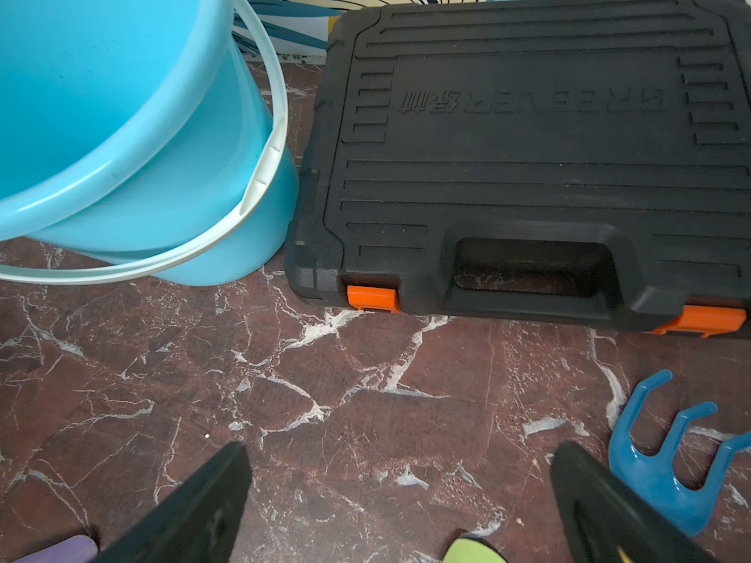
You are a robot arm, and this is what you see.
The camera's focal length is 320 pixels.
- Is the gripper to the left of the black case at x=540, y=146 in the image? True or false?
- true
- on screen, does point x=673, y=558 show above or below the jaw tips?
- In the photo, point x=673, y=558 is below the jaw tips.
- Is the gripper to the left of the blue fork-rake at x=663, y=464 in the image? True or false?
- true
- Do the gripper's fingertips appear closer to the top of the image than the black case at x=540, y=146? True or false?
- False.
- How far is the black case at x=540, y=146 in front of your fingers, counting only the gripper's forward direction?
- Estimated 19 centimeters.
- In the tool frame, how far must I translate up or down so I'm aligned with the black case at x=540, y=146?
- Shift 6 centimeters up.
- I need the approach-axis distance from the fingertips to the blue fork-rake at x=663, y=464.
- Looks like 9 centimeters.
